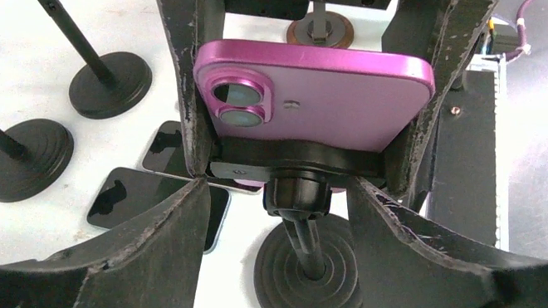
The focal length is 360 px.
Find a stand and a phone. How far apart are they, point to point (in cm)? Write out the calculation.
Stand: at (24, 160), depth ≈ 42.1 cm
Phone: at (335, 97), depth ≈ 11.0 cm
Offset across the image ≈ 32.3 cm
Depth offset = 42.1 - 11.0 = 31.1 cm
Total distance = sqrt(offset across the image^2 + depth offset^2) = sqrt(32.3^2 + 31.1^2) = 44.8 cm
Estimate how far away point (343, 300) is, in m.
0.309
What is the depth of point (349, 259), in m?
0.327
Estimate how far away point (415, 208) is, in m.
0.346
